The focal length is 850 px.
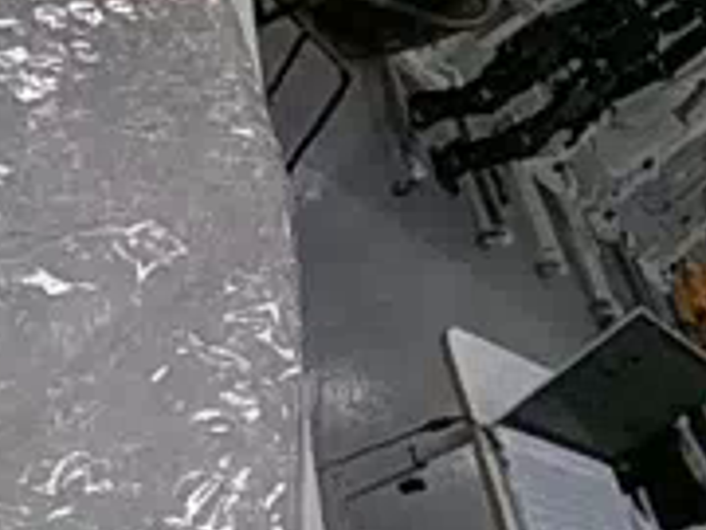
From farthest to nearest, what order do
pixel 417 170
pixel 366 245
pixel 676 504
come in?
pixel 417 170 → pixel 366 245 → pixel 676 504

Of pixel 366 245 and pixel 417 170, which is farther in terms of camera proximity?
pixel 417 170

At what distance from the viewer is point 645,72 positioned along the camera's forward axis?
3.268 m

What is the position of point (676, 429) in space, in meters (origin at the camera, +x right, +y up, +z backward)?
(0.500, -0.259, -1.393)

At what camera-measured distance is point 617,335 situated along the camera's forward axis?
1066 mm

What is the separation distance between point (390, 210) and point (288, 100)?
0.566 metres

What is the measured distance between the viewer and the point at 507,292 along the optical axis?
356.5 cm

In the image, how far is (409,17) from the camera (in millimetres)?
2072

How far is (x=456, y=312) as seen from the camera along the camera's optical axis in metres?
3.059

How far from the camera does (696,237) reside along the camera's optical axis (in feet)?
16.877

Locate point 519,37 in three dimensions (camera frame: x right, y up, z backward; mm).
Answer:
(577, 804, -3130)

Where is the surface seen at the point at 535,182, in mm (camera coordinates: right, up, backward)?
(920, 422, -4551)

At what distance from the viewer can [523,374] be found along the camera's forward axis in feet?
4.234

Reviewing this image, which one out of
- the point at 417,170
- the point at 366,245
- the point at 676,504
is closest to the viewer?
the point at 676,504

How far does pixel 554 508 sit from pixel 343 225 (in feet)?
5.392

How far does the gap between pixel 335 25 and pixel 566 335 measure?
219.2 cm

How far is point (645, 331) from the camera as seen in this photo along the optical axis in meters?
1.088

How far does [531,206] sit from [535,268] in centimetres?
35.7

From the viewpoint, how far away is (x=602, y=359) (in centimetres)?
109.4

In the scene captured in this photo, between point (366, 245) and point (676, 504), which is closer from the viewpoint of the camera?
point (676, 504)

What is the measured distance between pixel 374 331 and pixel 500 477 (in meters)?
1.470

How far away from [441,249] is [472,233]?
0.374m
